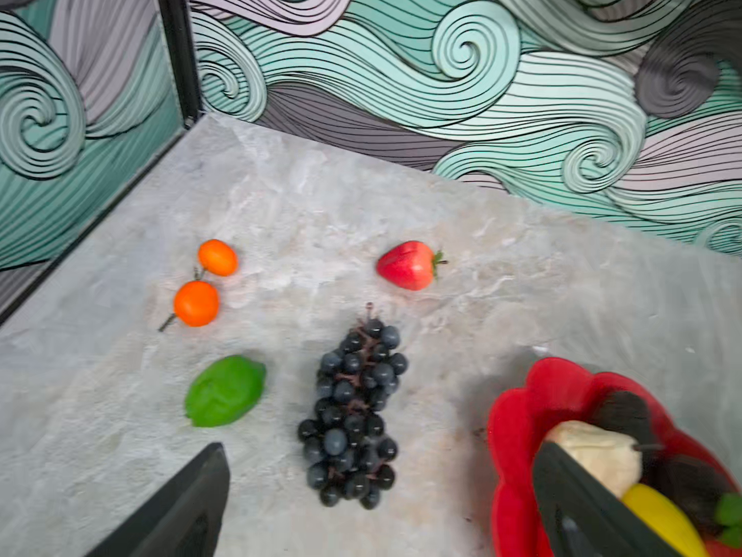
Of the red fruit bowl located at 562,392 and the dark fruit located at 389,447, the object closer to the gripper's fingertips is the dark fruit.
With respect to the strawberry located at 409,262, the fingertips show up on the left side of the frame.
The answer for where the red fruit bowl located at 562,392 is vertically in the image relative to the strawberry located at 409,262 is down.
